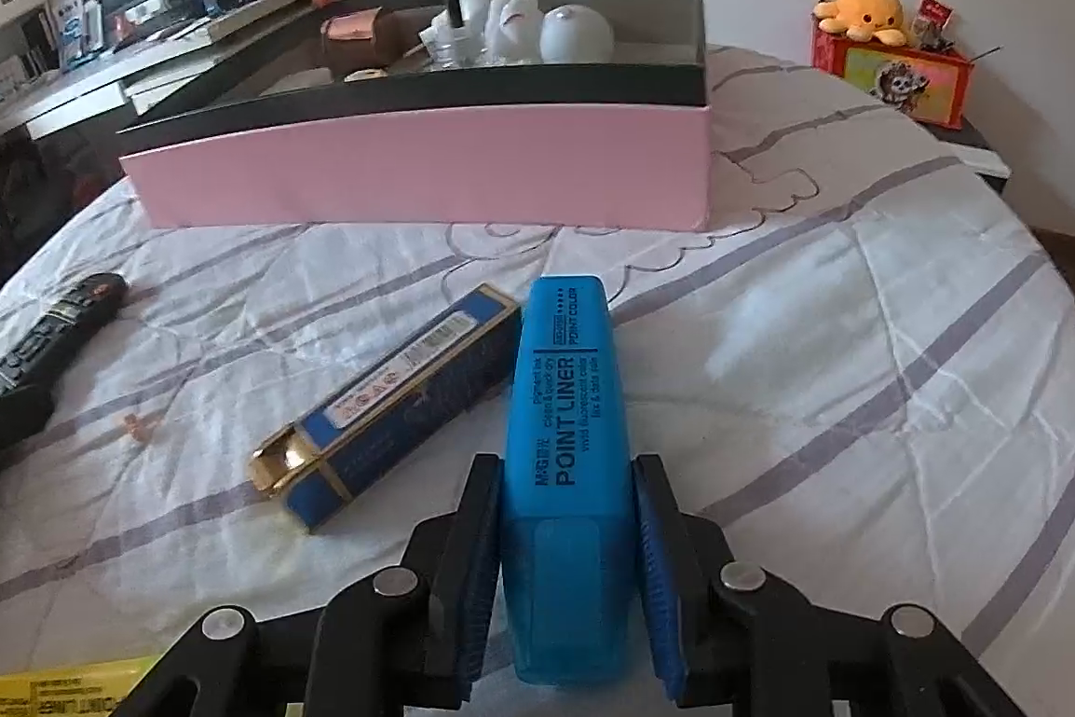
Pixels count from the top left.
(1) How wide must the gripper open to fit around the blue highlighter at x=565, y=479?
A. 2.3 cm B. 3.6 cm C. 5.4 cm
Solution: A
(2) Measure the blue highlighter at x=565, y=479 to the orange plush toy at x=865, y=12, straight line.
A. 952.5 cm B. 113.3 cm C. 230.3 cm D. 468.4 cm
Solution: B
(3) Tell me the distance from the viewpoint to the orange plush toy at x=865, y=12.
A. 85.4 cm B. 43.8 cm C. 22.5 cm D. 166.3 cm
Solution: A
